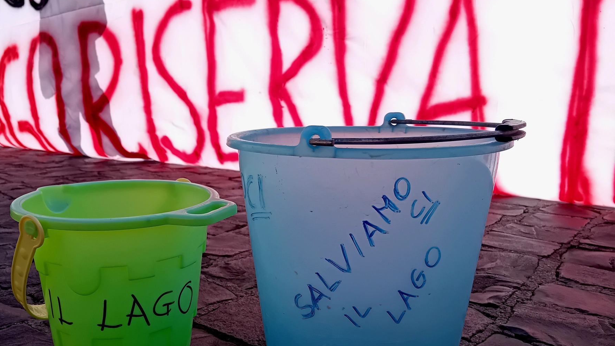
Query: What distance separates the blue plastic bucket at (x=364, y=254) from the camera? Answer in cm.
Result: About 67.7 centimetres
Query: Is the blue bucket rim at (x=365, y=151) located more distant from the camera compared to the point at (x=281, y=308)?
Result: No
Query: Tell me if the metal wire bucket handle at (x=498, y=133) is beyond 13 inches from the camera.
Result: Yes
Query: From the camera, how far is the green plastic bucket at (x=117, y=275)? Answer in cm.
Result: About 71.6 centimetres
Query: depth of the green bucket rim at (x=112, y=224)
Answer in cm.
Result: About 68.2 centimetres
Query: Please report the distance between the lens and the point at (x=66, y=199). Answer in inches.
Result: About 32.5 inches
